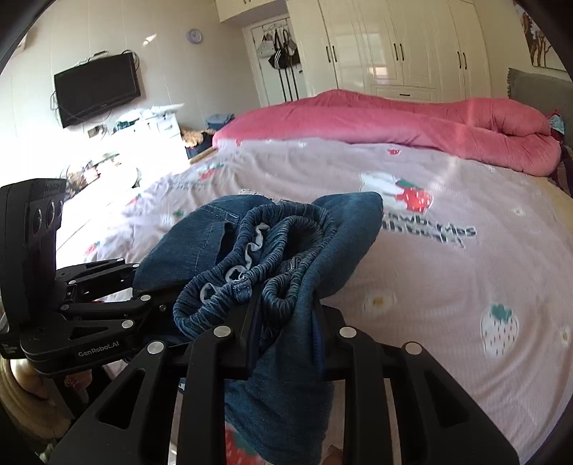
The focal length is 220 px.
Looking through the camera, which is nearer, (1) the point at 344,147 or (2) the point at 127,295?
(2) the point at 127,295

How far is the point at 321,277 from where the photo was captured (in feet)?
0.355

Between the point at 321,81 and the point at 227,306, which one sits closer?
the point at 227,306

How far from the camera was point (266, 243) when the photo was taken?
0.429 ft

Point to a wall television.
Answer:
[97, 93]

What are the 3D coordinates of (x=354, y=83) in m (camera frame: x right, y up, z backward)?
(0.810, 1.771, -2.010)

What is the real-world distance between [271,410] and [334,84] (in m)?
2.825

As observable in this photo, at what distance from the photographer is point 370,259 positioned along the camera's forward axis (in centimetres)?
25.9

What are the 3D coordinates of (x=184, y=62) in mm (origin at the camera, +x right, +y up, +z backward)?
(-1096, 1914, -1673)

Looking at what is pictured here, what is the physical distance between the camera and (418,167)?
422mm

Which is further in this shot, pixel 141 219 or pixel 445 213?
pixel 141 219

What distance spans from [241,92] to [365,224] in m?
3.318

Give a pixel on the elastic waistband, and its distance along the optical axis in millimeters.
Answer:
(258,258), 126 millimeters

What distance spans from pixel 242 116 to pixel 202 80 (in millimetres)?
1746

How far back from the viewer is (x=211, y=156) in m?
0.875

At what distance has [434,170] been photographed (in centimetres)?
40.3

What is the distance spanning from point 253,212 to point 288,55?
347.4 cm

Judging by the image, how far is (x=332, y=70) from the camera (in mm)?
1986

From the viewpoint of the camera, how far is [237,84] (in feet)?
8.394
